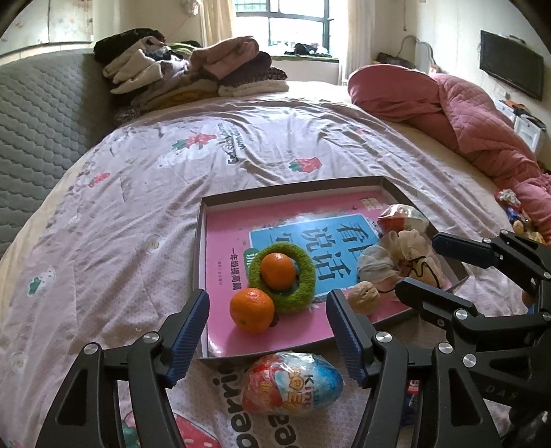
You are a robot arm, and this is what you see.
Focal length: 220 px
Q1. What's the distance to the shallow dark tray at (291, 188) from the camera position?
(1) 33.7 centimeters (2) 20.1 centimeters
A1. (1) 33.7 centimeters

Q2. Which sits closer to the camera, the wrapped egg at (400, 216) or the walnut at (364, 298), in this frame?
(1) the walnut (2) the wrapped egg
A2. (1) the walnut

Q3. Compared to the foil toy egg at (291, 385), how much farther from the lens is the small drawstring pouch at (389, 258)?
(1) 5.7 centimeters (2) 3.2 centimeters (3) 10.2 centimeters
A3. (3) 10.2 centimeters

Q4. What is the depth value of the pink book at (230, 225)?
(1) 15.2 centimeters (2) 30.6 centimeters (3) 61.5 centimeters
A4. (2) 30.6 centimeters

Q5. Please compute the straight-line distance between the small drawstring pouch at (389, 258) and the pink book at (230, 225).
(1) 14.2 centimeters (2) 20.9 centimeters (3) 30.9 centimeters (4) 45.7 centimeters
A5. (2) 20.9 centimeters

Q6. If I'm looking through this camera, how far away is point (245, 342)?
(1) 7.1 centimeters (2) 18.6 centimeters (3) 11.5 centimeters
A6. (2) 18.6 centimeters

